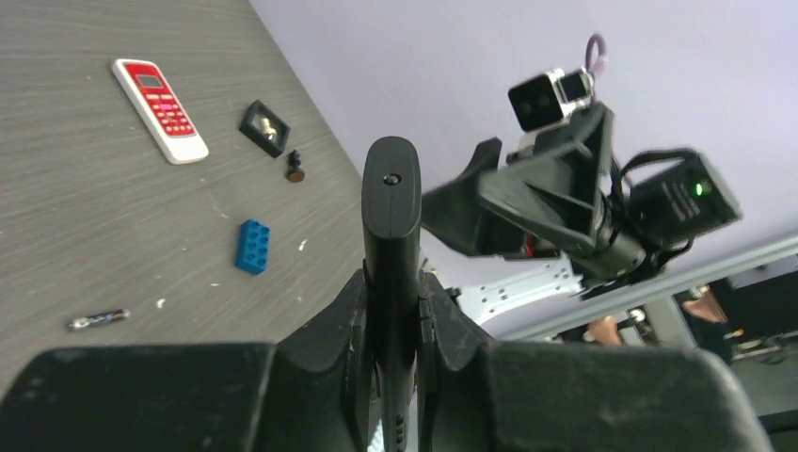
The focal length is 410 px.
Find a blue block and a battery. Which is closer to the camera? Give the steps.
Blue block: pixel (253, 240), depth: about 49.9 cm
Battery: pixel (101, 319), depth: about 33.7 cm
Comparison: 33.7 < 49.9
Closer: battery
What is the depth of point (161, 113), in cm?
47.3
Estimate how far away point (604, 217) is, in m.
0.305
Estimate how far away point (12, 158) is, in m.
0.343
